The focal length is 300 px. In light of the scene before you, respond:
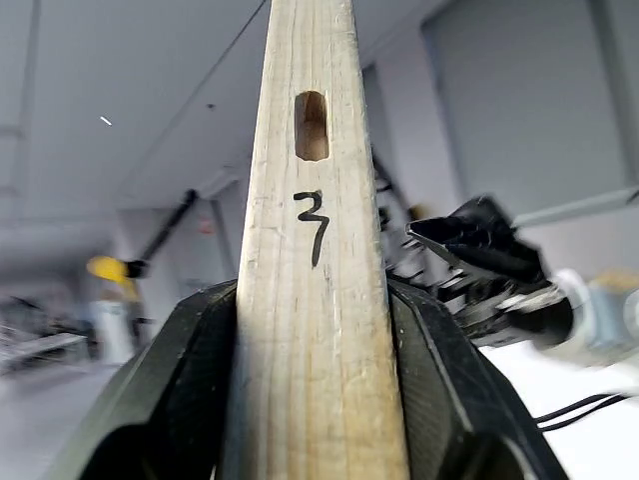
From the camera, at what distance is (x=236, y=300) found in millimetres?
79

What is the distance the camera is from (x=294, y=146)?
0.326ft

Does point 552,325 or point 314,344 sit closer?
point 314,344

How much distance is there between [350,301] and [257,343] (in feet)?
0.083

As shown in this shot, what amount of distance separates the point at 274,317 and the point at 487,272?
17.8cm

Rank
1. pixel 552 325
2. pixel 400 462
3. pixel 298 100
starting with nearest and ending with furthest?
pixel 400 462 < pixel 298 100 < pixel 552 325

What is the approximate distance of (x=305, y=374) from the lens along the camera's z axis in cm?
7.0

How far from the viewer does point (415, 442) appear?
61mm

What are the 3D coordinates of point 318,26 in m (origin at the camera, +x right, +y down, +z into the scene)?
(0.000, -0.096, 0.124)

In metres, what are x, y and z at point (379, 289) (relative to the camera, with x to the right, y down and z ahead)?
(0.016, 0.007, 0.078)

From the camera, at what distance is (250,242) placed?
85 mm

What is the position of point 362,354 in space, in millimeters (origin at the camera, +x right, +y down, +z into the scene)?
(10, 22, 72)

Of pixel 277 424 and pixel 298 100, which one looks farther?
pixel 298 100

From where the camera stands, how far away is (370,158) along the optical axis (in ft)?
0.322

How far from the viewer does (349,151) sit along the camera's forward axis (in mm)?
98

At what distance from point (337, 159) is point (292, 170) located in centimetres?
1.5

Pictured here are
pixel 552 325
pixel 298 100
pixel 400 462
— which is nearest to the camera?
pixel 400 462

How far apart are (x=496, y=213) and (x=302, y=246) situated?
0.198 meters

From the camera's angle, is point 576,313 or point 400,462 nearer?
point 400,462

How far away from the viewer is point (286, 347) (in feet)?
0.238

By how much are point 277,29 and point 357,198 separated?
3.49 inches

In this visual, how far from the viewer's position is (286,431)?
0.213 ft

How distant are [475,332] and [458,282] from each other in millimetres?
38
